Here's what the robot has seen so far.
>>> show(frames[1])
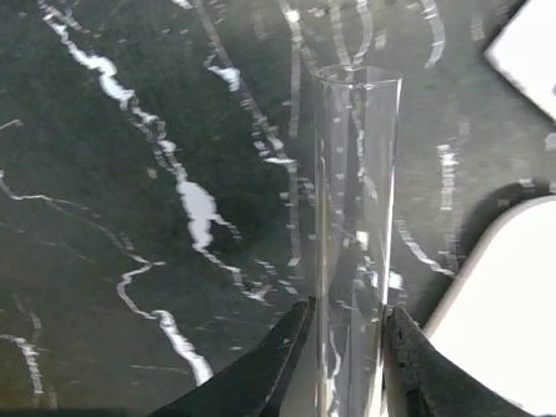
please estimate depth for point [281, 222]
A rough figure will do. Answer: 219 mm.
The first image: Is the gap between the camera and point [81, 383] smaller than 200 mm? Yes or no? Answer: No.
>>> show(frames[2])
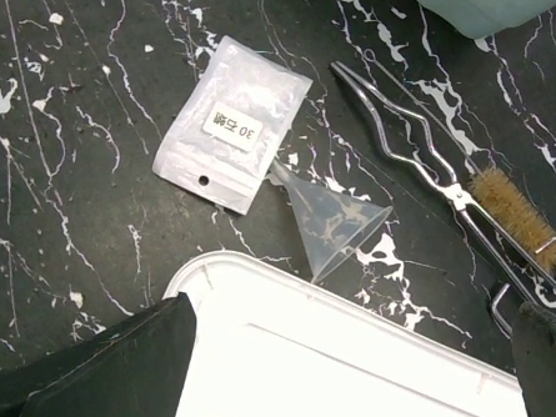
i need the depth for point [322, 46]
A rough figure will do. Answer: 354 mm.
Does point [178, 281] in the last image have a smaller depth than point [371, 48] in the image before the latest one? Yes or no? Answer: No.
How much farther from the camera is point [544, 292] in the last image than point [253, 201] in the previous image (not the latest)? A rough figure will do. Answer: 152 mm.
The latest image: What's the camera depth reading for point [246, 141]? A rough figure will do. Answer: 320 mm.
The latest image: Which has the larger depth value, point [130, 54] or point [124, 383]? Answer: Point [130, 54].
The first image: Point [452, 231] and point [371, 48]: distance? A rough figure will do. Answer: 81 mm.
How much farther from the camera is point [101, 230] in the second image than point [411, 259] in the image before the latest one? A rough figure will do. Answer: 89 mm.
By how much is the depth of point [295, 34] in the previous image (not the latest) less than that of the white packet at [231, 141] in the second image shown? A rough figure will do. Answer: 119 mm.
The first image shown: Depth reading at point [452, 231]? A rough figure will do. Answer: 219 mm.
